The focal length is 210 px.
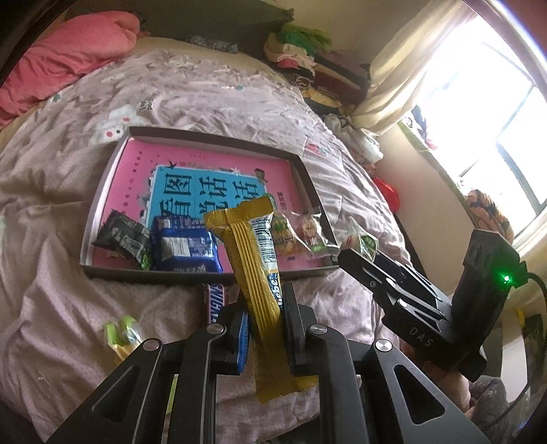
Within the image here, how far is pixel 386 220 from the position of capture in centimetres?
44.6

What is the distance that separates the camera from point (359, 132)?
1304 millimetres

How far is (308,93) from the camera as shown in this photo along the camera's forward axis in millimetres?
1374

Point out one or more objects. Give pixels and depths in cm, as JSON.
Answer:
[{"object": "long yellow wafer bar", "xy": [253, 260], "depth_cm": 9.9}, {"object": "grey tray", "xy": [191, 276], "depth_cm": 17.9}, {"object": "black packet", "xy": [123, 239], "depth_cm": 16.1}, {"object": "blue packet", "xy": [185, 248], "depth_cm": 19.1}]

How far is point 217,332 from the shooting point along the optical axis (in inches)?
2.90

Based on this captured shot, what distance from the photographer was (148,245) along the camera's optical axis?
7.21 inches

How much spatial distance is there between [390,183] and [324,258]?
1656 mm

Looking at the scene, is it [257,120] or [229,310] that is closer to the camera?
[229,310]

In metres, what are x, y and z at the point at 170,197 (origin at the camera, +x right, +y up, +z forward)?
(-0.124, 0.046, 0.242)

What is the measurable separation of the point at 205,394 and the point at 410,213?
180.3cm

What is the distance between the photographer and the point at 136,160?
0.243 m

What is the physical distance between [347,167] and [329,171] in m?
0.119

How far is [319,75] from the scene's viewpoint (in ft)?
4.392

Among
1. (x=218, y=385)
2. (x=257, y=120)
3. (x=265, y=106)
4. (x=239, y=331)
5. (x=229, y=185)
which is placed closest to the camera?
(x=239, y=331)

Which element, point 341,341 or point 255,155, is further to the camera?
point 255,155

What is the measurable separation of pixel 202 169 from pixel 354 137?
137.4cm

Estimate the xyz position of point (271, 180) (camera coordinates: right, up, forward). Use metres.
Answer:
(0.004, 0.087, 0.338)

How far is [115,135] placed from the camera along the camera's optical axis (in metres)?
0.247
